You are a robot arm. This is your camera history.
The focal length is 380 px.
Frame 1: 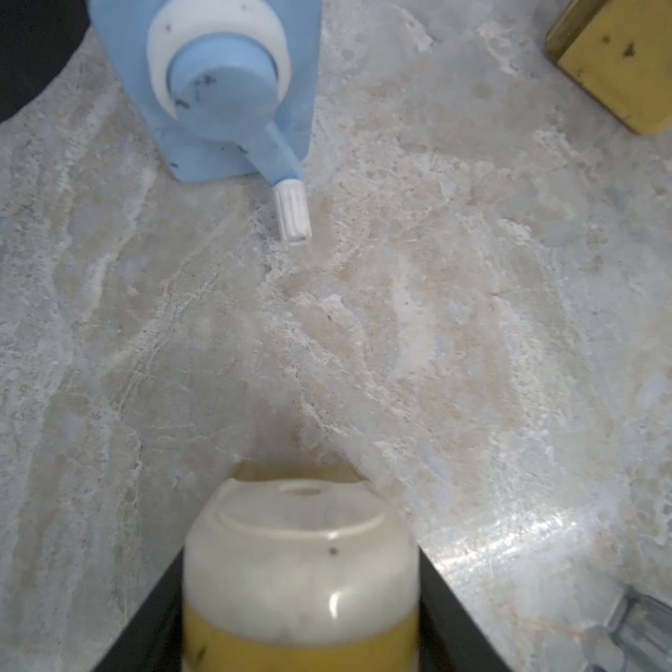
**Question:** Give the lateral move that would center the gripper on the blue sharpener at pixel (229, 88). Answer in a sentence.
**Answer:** Compared with the fingertips, the blue sharpener at pixel (229, 88) sits off to the side by 1.7 cm left.

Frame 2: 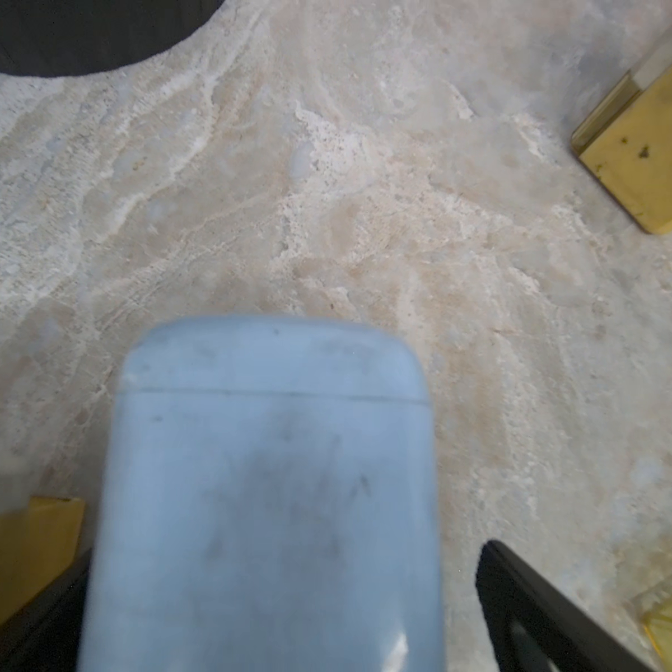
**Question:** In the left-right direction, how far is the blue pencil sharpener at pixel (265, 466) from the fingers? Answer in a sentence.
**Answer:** Compared with the fingertips, the blue pencil sharpener at pixel (265, 466) sits off to the side by 0.5 cm left.

